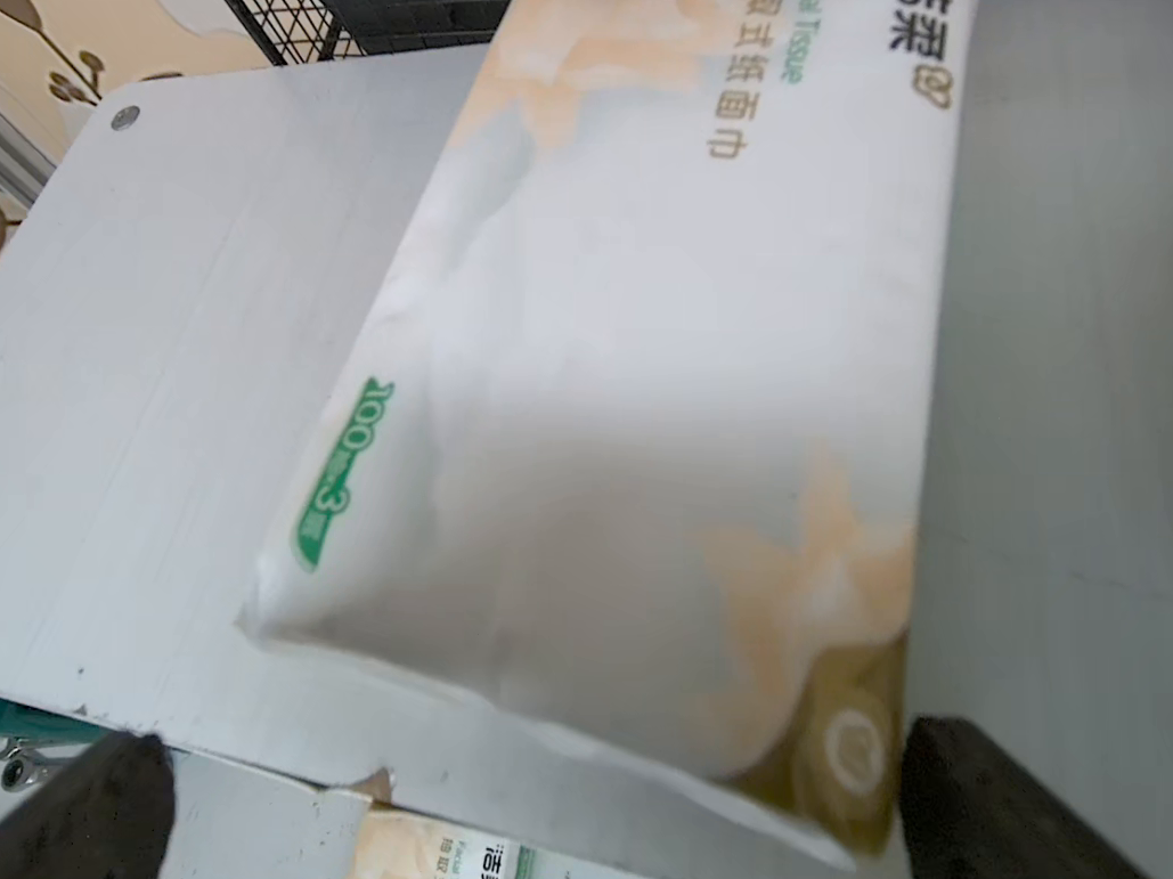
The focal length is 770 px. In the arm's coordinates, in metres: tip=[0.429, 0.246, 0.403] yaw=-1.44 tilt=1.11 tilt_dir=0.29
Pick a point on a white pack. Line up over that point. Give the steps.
White pack: pixel (603, 501)
Going straight down, the gripper lands at: (598, 825)
Gap right in the image ≈ 0.015 m
Gap up in the image ≈ 0.028 m
Image right, in the arm's axes = (cos(yaw), sin(yaw)) = (cos(-1.44), sin(-1.44)) = (0.130, -0.991)
Image up, in the arm's axes = (-sin(yaw), cos(yaw)) = (0.991, 0.130)
Move = gap right × image right + gap up × image up = 0.015 × (0.130, -0.991) + 0.028 × (0.991, 0.130) = (0.030, -0.011) m
New position = tip + move = (0.429, 0.246) + (0.030, -0.011) = (0.459, 0.235) m
Length of the move = √(0.030² + (-0.011)²) = 0.032 m
Lined up already (within 0.02 m)? 0.032 ≥ 0.02, so no
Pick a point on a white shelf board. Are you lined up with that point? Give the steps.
White shelf board: pixel (1165, 628)
Going straight down, the gripper lands at: (598, 825)
Gap right in the image ≈ 0.095 m
Gap up in the image ≈ 0.024 m
Image right, in the arm's axes = (cos(yaw), sin(yaw)) = (cos(-1.44), sin(-1.44)) = (0.130, -0.991)
Image up, in the arm's axes = (-sin(yaw), cos(yaw)) = (0.991, 0.130)
Move = gap right × image right + gap up × image up = 0.095 × (0.130, -0.991) + 0.024 × (0.991, 0.130) = (0.036, -0.091) m
New position = tip + move = (0.429, 0.246) + (0.036, -0.091) = (0.465, 0.155) m
Length of the move = √(0.036² + (-0.091)²) = 0.098 m
Lined up (within 0.02 m)? 0.098 ≥ 0.02, so no
